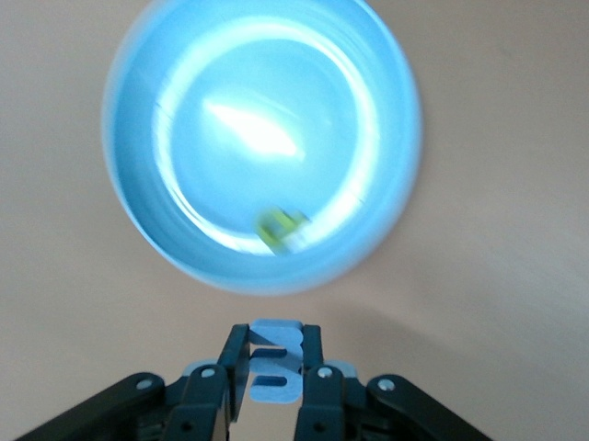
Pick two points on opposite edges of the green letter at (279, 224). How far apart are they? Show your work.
Actual size ≈ 2.6 cm
Edge pixels: (267, 245), (287, 212)
Apparent size = √((287 − 267)² + (245 − 212)²) = 39 px
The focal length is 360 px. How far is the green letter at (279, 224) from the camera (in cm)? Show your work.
Distance = focal length × actual size ÷ apparent size = 360 × 2.6 ÷ 39 = 24.0 cm
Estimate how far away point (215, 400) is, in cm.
9.9
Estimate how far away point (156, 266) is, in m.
0.269
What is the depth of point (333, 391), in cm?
10.7
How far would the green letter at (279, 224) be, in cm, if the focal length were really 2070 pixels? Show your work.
Distance = focal length × actual size ÷ apparent size = 2070 × 2.6 ÷ 39 = 138.0 cm
